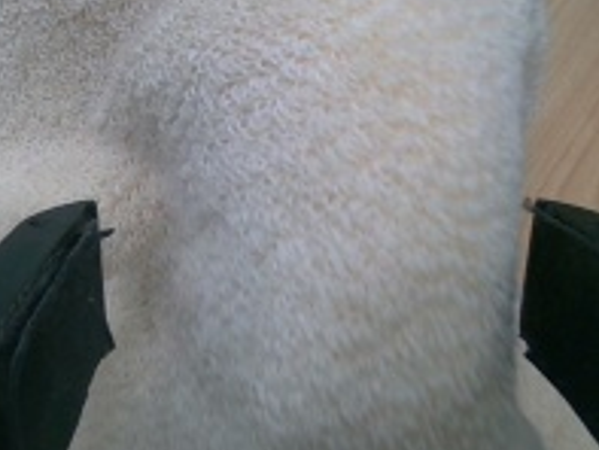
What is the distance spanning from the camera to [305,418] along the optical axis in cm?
8.5

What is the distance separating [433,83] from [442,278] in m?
0.026

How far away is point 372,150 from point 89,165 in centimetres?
6.6

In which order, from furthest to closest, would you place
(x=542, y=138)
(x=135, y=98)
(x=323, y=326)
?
(x=542, y=138) → (x=135, y=98) → (x=323, y=326)

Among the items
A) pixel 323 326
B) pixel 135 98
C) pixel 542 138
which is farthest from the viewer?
pixel 542 138

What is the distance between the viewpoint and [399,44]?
92 millimetres

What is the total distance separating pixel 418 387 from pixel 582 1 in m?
0.226

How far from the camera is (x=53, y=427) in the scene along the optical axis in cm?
7.7

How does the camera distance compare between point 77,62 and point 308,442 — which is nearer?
point 308,442

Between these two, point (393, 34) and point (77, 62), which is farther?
point (77, 62)

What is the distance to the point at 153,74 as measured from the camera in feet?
0.348

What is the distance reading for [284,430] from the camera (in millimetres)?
86

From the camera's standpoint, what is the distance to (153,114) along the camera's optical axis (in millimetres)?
109

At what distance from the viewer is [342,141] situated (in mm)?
90

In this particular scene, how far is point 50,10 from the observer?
0.118 metres

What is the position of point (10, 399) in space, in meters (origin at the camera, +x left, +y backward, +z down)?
(0.029, -0.065, 0.018)

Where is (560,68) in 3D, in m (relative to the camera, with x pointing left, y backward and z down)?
(-0.094, -0.246, -0.057)

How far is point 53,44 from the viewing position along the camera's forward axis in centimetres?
12.1

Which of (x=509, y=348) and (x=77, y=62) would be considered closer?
(x=509, y=348)

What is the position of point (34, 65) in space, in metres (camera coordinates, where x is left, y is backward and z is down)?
(0.052, -0.125, -0.031)
